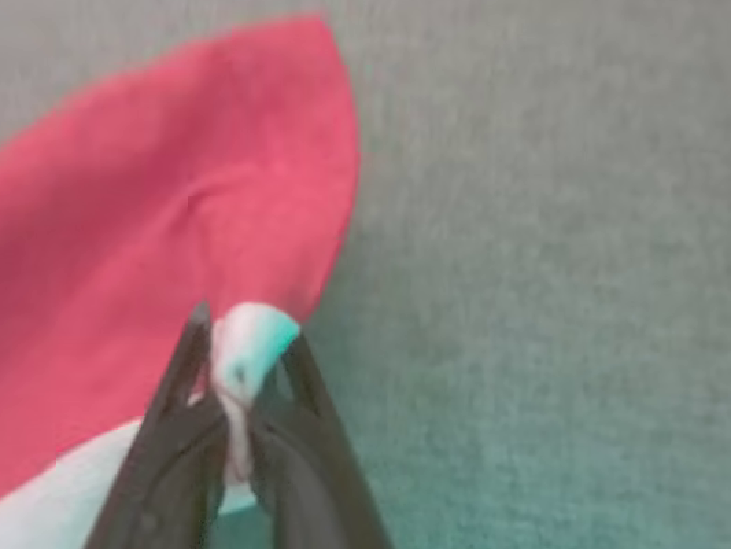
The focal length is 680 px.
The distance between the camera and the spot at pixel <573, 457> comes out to 4.8 inches.
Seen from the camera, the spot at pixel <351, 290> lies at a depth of 5.4 inches.
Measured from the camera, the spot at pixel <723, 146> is 6.0 inches away.
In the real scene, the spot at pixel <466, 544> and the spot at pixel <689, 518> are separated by 1.4 inches, point to point.
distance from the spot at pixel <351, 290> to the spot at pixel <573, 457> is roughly 1.9 inches
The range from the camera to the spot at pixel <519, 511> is 4.7 inches.
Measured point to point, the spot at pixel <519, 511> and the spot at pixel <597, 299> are 1.7 inches apart.
